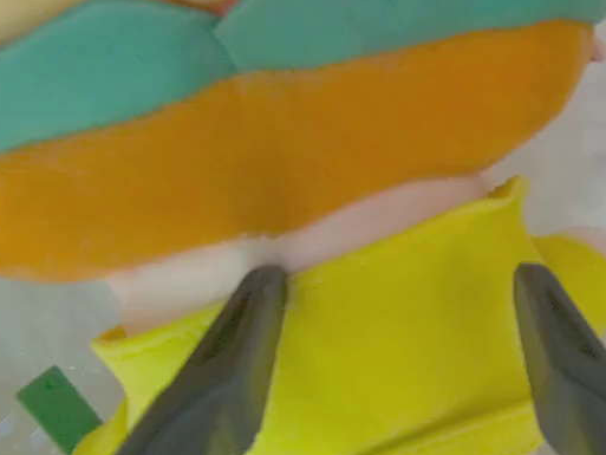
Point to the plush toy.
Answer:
(229, 134)

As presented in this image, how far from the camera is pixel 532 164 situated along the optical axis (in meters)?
0.184

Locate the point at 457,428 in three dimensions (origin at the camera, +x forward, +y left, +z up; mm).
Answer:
(114, -31, -41)

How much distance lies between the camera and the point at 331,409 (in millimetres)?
114

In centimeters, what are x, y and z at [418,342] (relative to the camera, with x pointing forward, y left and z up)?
(11.2, -2.3, -2.3)

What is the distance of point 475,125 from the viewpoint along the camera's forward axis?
10.2 cm

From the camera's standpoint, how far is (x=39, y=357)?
8.07 inches

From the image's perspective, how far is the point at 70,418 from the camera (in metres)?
0.196

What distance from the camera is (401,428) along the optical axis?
0.114 meters

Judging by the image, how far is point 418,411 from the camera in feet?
0.373

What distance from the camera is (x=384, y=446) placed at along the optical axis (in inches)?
4.52
